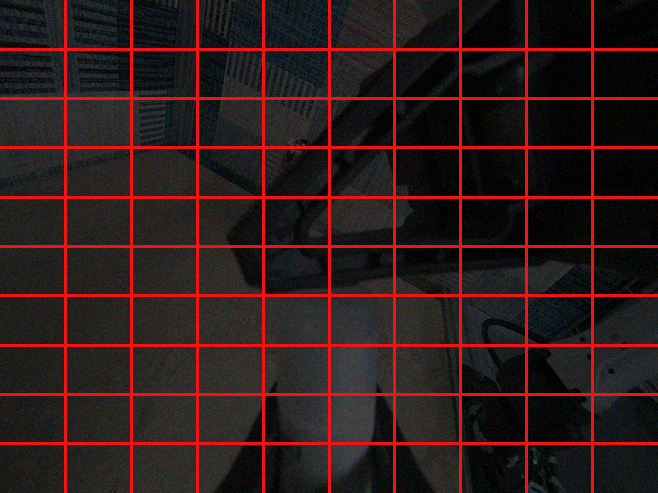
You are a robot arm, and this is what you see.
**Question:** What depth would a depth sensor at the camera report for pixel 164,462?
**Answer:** 25.1 centimeters or so.

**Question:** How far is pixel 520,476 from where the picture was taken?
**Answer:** That's 36.9 centimeters.

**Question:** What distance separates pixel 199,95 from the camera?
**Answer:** Close to 62.6 centimeters.

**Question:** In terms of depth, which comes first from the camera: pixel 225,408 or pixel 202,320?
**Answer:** Going with pixel 225,408.

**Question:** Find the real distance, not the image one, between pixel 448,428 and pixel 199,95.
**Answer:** Straight line: 76.6 centimeters.

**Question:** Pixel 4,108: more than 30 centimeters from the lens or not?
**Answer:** Yes

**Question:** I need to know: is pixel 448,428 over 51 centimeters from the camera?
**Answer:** No

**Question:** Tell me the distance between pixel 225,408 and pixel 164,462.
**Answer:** The distance is about 6.4 centimeters.

